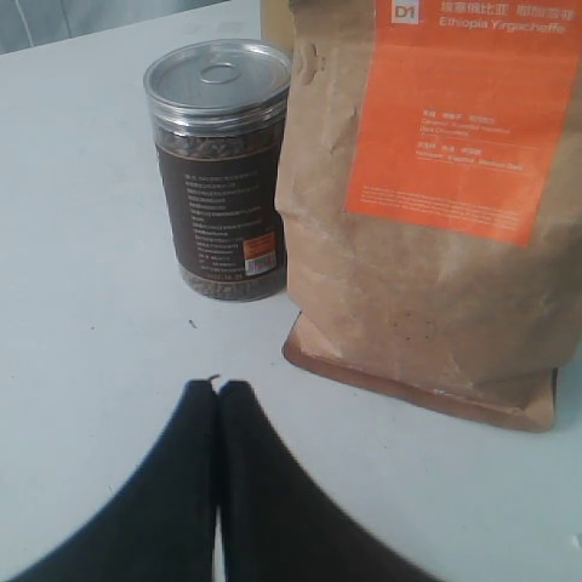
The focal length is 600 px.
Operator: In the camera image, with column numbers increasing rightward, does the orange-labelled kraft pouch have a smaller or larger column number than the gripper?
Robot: larger
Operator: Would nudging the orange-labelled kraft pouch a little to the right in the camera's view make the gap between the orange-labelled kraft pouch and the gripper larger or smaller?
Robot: larger
